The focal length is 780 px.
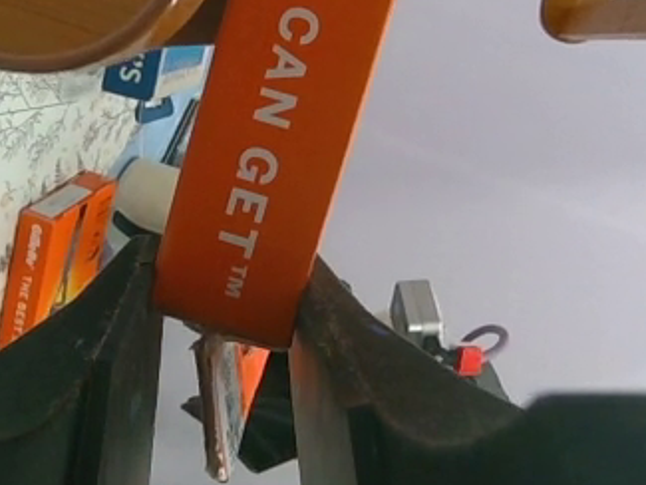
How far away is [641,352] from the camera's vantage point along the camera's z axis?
39.85 inches

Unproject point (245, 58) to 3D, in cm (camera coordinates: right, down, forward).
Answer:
(-1.2, -2.8, 11.5)

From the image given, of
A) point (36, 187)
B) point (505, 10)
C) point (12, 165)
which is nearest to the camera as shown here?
point (12, 165)

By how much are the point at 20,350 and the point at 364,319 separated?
0.043m

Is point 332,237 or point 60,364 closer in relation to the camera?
point 60,364

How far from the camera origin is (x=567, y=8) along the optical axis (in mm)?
511

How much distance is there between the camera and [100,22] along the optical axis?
2.94 inches

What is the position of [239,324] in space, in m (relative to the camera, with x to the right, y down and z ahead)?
(-0.014, 0.013, 0.128)

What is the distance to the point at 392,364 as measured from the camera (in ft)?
0.294

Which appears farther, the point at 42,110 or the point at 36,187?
the point at 36,187

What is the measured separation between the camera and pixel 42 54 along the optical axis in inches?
2.98

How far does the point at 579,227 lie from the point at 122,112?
62.9cm

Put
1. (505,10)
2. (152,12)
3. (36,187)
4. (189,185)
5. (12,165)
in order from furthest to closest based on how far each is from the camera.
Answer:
1. (505,10)
2. (36,187)
3. (12,165)
4. (189,185)
5. (152,12)

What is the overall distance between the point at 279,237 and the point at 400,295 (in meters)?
0.423

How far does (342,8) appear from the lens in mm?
114

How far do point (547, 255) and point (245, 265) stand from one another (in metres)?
0.932

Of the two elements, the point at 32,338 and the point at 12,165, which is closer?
the point at 32,338

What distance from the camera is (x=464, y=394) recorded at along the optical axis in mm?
81

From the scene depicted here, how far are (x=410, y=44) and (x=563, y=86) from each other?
0.636 ft

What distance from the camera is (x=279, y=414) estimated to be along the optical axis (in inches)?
21.15

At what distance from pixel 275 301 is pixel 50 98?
38.0 cm

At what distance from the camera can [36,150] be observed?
1.520 ft

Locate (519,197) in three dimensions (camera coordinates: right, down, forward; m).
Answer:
(0.243, -0.058, 1.007)
